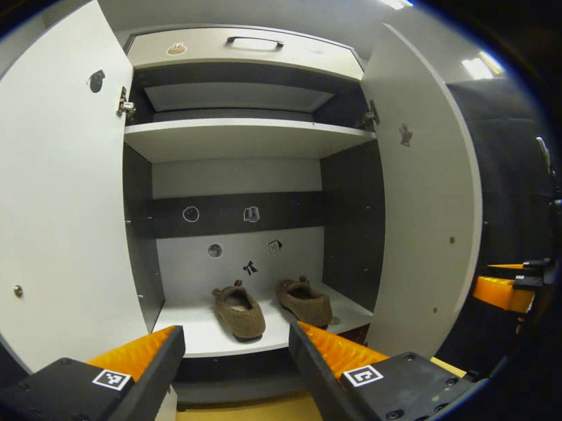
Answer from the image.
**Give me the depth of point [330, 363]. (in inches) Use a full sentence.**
The estimated depth of point [330, 363] from the camera is 3.3 in.

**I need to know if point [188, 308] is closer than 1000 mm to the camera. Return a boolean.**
true

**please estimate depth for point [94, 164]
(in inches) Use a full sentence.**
From the lens, point [94, 164] is about 6.8 in away.

